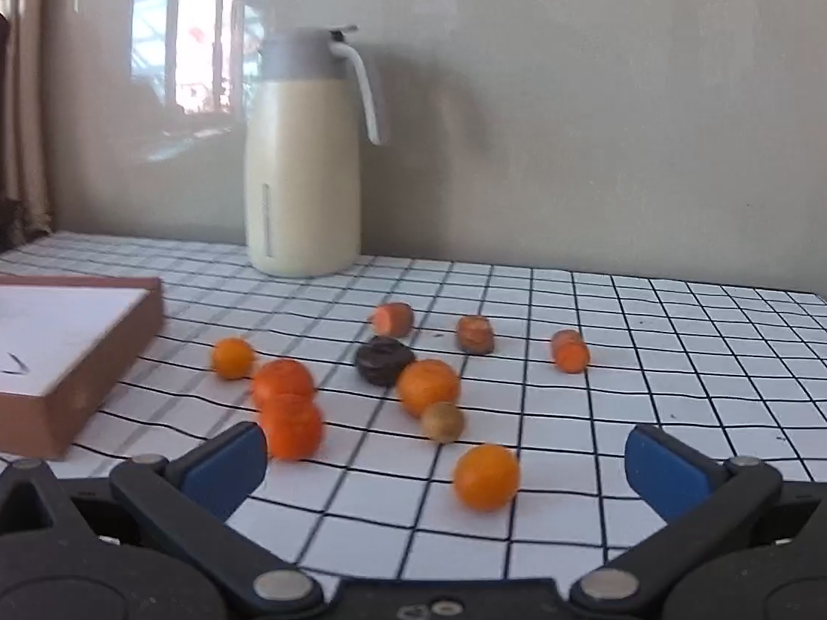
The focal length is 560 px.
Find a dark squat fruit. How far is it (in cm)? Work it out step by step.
Location: (380, 360)
Edge pixels: (364, 379), (398, 340)
Size in the image = √((398 − 364)² + (379 − 340)²) = 52 px
Actual size ≈ 3.7 cm
Distance = focal length × actual size / size in the image = 560 × 3.7 / 52 = 39.8 cm
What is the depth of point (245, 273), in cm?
60.7
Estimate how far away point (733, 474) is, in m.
0.088
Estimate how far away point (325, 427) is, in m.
0.341
